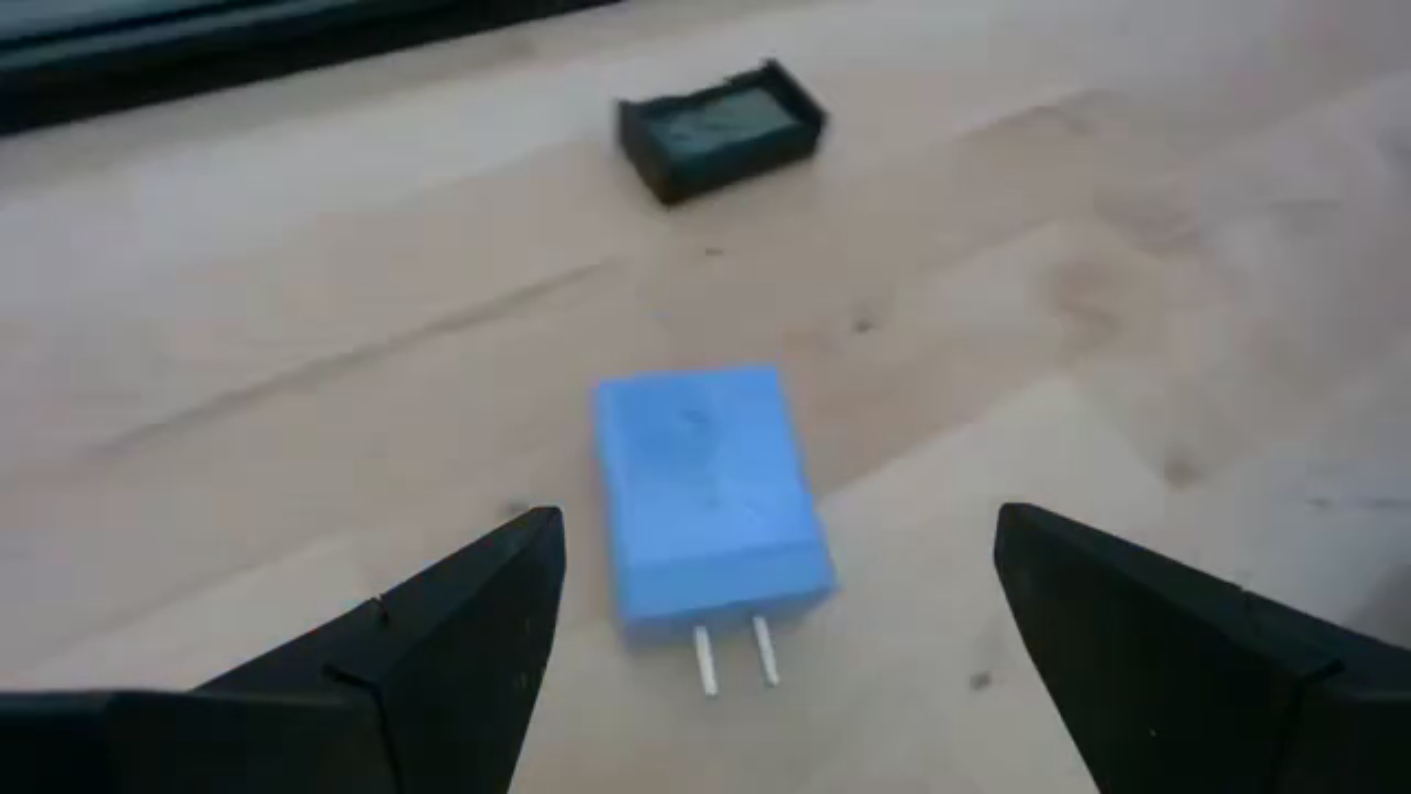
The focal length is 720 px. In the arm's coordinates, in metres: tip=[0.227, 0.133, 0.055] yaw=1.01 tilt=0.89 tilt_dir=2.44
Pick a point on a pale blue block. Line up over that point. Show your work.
Pale blue block: pixel (711, 497)
Going straight down, the gripper lands at: (718, 611)
Gap right in the image ≈ -0.002 m
Gap up in the image ≈ 0.024 m
Image right, in the arm's axes = (cos(yaw), sin(yaw)) = (cos(1.01), sin(1.01)) = (0.532, 0.847)
Image up, in the arm's axes = (-sin(yaw), cos(yaw)) = (-0.847, 0.532)
Move = gap right * image right + gap up * image up = -0.002 * (0.532, 0.847) + 0.024 * (-0.847, 0.532) = (-0.021, 0.011) m
Target = tip + move = (0.227, 0.133) + (-0.021, 0.011) = (0.206, 0.144) m
Length of the move = sqrt((-0.021)^2 + 0.011^2) = 0.024 m
Lined up before the move (within 0.02 m)? 0.024 >= 0.02, so no
